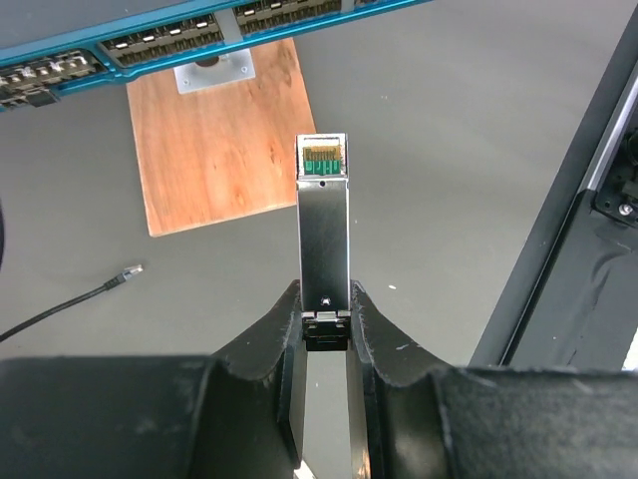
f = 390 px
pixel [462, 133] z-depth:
498 mm
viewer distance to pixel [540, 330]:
451 mm
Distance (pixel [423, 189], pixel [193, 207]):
281 mm
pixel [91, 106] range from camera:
499 mm
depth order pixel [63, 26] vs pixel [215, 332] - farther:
Pixel [215, 332]
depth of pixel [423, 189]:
484 mm
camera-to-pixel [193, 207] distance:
467 mm
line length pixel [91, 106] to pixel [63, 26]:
369 mm
